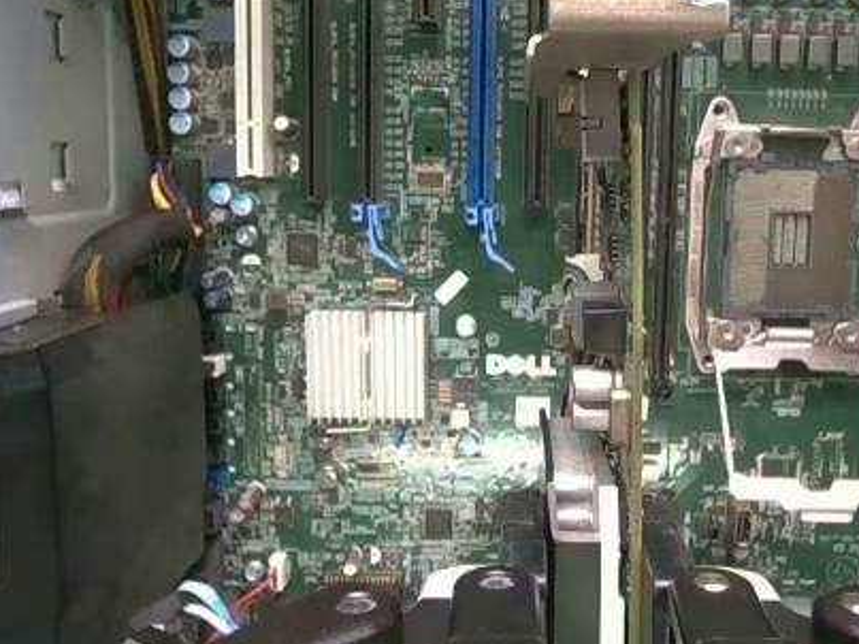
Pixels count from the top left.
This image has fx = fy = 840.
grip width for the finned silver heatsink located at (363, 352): 0.04m
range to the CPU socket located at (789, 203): 0.31m
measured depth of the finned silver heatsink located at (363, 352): 0.32m
